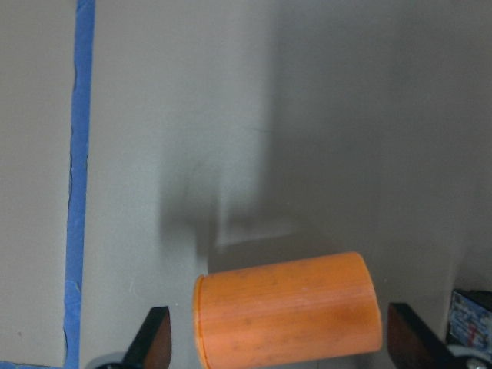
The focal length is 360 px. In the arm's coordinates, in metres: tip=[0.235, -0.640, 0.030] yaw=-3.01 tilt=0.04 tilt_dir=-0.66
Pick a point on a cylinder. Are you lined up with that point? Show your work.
Cylinder: at (287, 308)
Where the gripper would land: (275, 313)
Error right in the picture: about 0.005 m
Error up in the picture: about 0.003 m
Picture right, in the arm's axes = (cos(yaw), sin(yaw)) = (cos(-3.01), sin(-3.01)) = (-0.991, -0.131)
Picture up, in the arm's axes = (-sin(yaw), cos(yaw)) = (0.131, -0.991)
Move = error right * picture right + error up * picture up = 0.005 * (-0.991, -0.131) + 0.003 * (0.131, -0.991) = (-0.005, -0.004) m
Target = tip + move = (0.235, -0.640) + (-0.005, -0.004) = (0.230, -0.644) m
Length of the move = sqrt((-0.005)^2 + (-0.004)^2) = 0.006 m
Lined up (within 0.02 m)? 0.006 < 0.02, so yes
